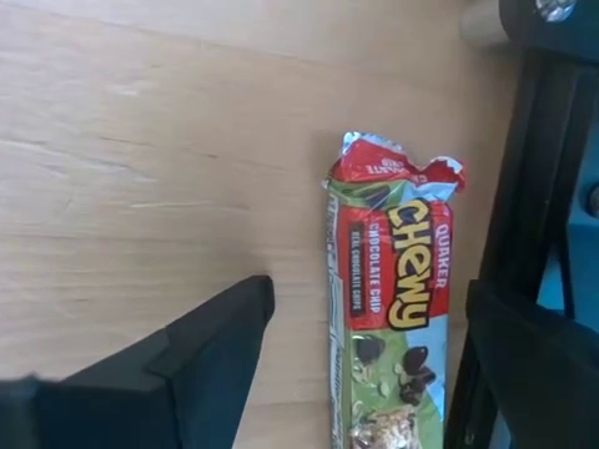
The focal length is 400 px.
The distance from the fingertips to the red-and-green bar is 1.2 cm.
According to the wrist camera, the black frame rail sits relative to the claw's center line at 3.3 cm up.
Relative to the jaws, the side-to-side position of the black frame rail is 4.4 cm right.
